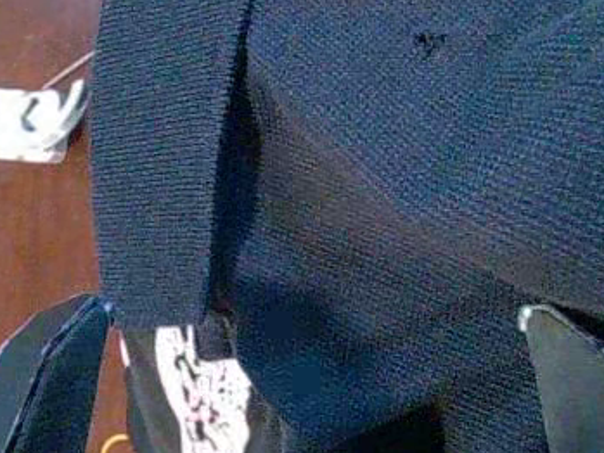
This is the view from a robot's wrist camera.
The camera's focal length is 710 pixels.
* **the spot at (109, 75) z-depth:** 5 inches.
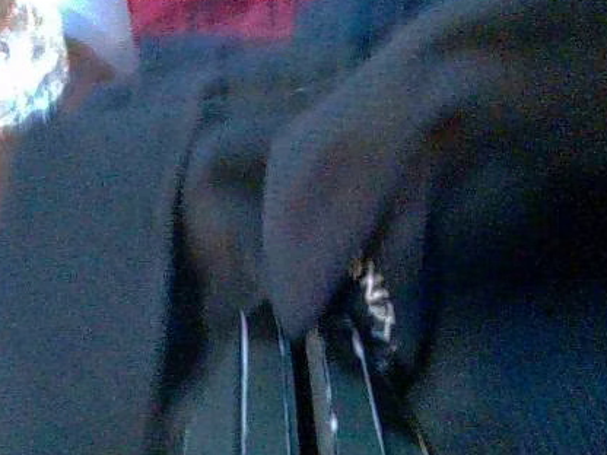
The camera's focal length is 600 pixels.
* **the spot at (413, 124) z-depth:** 3 inches.
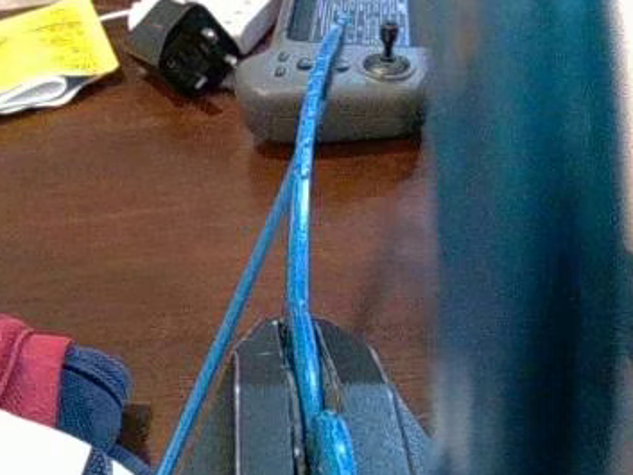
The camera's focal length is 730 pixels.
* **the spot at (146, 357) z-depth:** 11 inches.
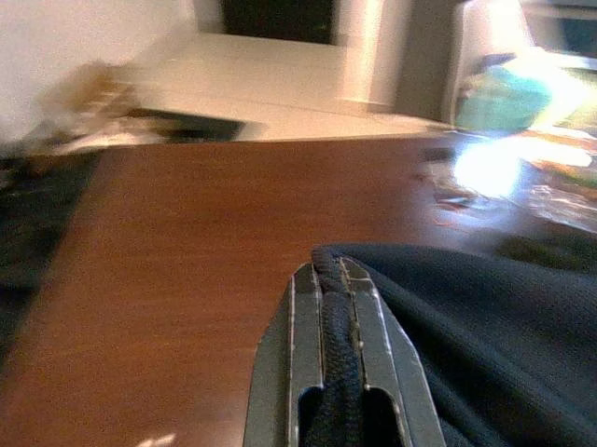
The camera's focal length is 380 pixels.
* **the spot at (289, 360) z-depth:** 3 inches.
